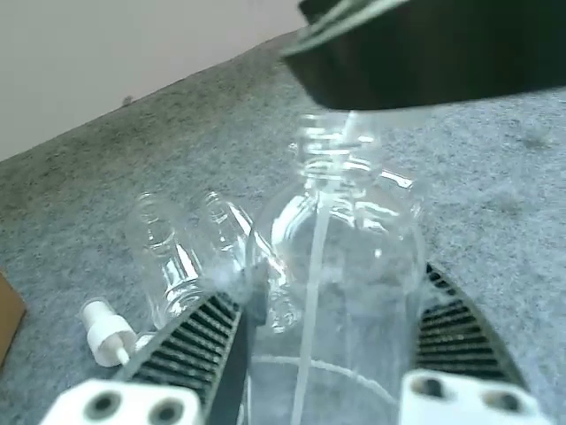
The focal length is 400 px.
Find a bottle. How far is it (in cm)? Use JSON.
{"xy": [168, 254], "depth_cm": 28.0}
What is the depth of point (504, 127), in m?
0.345
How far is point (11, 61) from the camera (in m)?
0.373
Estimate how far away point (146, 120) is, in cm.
42.6
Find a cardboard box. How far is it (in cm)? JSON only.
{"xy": [12, 307], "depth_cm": 24.2}
